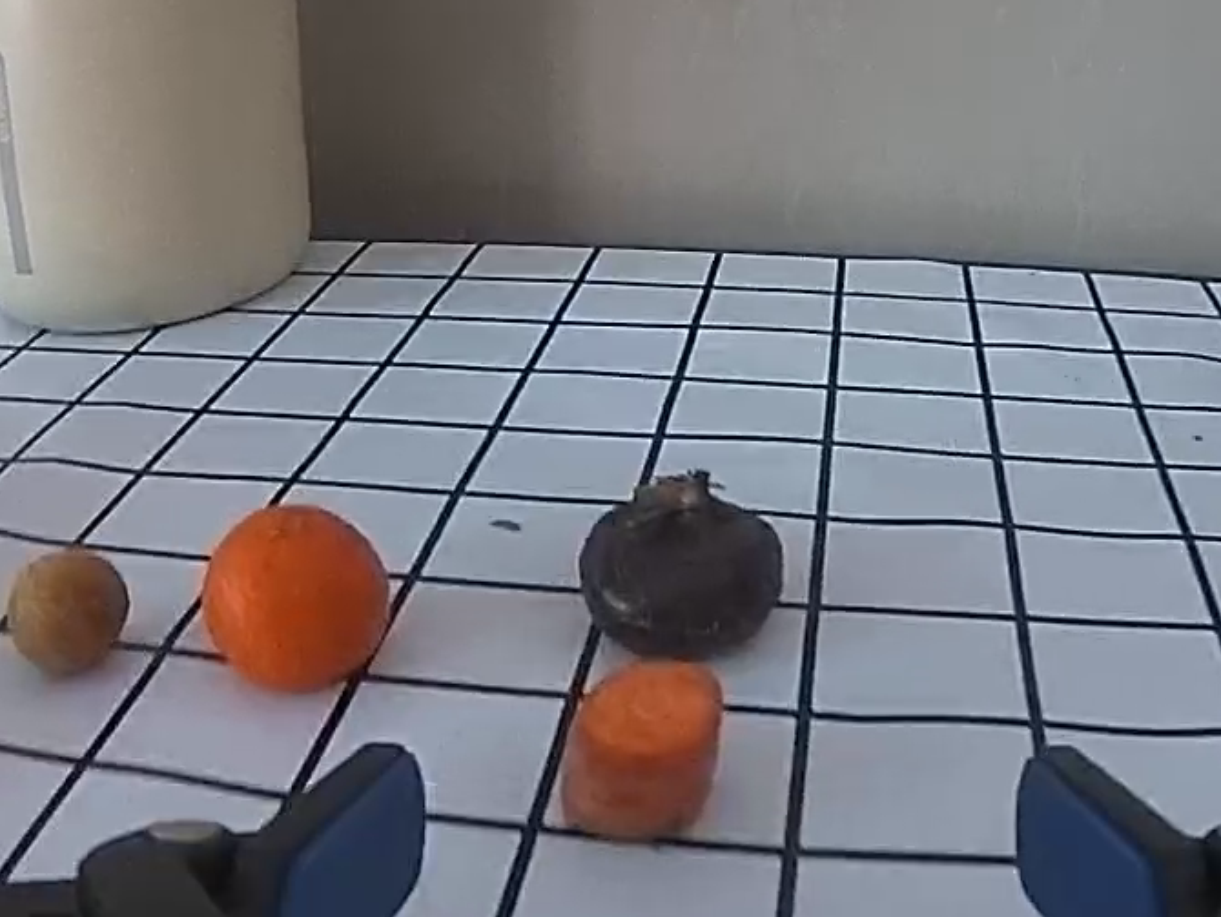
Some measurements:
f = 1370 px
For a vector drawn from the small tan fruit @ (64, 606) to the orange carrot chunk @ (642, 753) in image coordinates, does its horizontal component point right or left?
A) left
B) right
B) right
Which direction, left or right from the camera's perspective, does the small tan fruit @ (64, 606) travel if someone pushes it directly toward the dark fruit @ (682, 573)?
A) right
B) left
A) right
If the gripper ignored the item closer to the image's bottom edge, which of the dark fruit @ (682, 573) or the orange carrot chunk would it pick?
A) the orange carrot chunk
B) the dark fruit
B) the dark fruit
